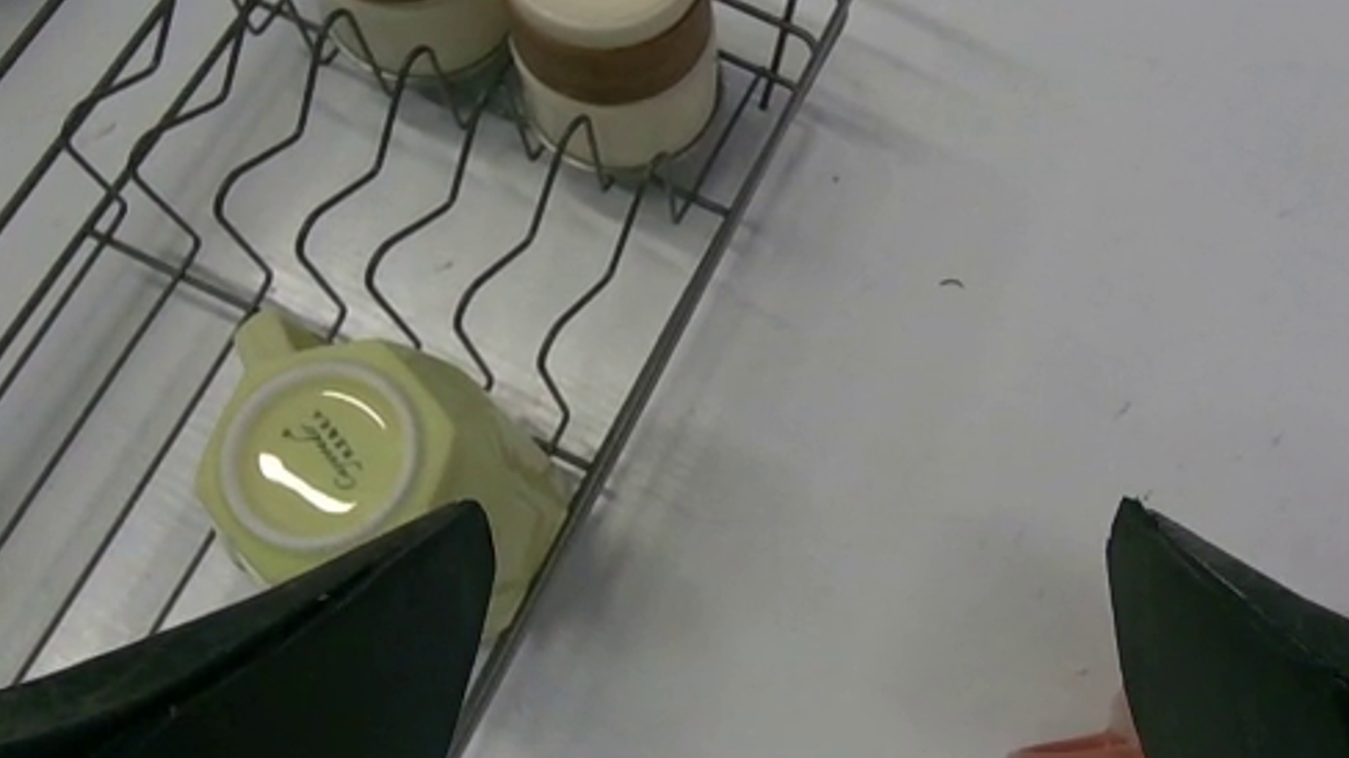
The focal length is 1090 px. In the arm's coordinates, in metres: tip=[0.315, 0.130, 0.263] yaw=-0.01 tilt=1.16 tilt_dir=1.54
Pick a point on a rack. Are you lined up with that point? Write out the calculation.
Rack: pixel (714, 208)
Going straight down, the gripper lands at: (789, 647)
Offset right in the image ~ -0.033 m
Offset up in the image ~ 0.169 m
Image right, in the arm's axes = (cos(yaw), sin(yaw)) = (cos(-0.01), sin(-0.01)) = (1.000, -0.010)
Image up, in the arm's axes = (-sin(yaw), cos(yaw)) = (0.010, 1.000)
Move = offset right * image right + offset up * image up = -0.033 * (1.000, -0.010) + 0.169 * (0.010, 1.000) = (-0.031, 0.169) m
Target = tip + move = (0.315, 0.130) + (-0.031, 0.169) = (0.284, 0.299) m
Length of the move = sqrt((-0.031)**2 + 0.169**2) = 0.172 m
Lined up (within 0.02 m)? 0.172 >= 0.02, so no
